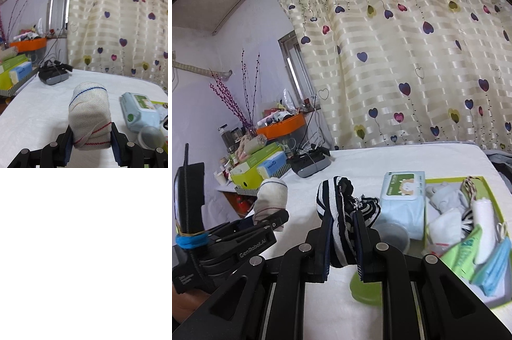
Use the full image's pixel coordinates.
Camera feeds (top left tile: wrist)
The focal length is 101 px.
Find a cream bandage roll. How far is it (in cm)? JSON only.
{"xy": [89, 112], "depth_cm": 9.3}
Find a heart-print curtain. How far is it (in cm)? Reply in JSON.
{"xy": [140, 37], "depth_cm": 54.4}
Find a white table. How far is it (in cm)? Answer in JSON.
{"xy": [26, 127], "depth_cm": 23.9}
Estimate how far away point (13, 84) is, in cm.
41.1
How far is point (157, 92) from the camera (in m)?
0.467
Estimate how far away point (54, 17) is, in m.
0.594
